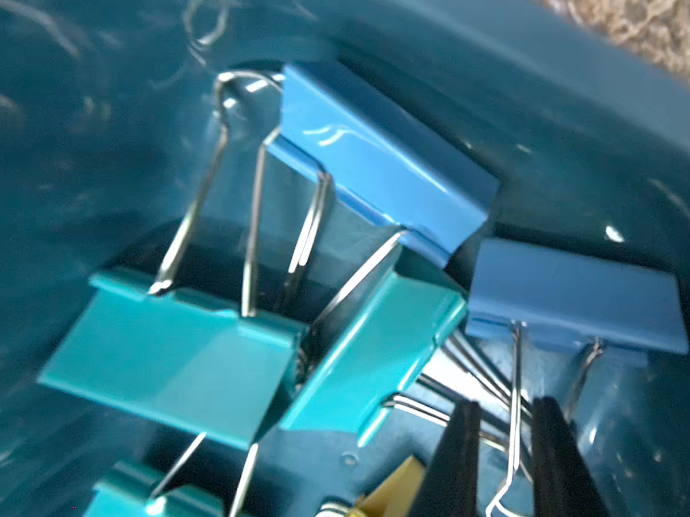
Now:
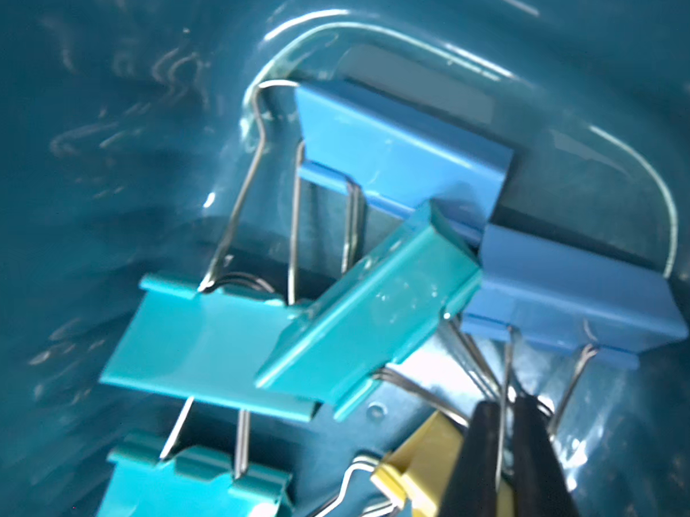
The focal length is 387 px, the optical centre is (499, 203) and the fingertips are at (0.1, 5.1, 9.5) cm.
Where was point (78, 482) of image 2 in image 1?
[35, 508]
